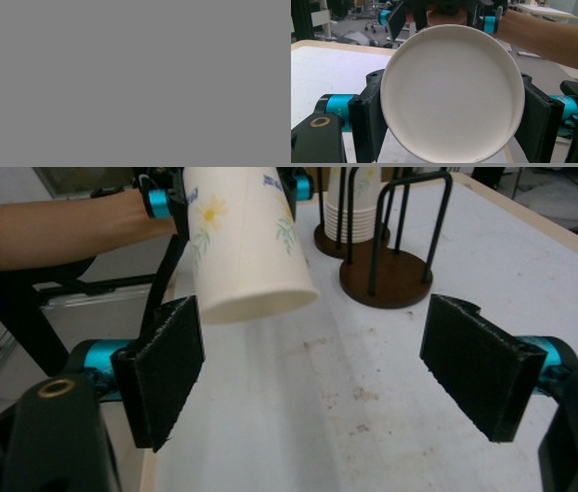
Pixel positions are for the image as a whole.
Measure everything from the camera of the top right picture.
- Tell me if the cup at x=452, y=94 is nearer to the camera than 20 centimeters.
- Yep.
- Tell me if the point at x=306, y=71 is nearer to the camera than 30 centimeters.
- Nope.
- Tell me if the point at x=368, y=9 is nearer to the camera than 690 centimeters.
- Yep.
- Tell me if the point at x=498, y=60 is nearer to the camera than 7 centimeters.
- Nope.
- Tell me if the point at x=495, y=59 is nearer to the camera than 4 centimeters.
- Nope.
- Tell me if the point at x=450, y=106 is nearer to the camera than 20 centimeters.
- Yep.
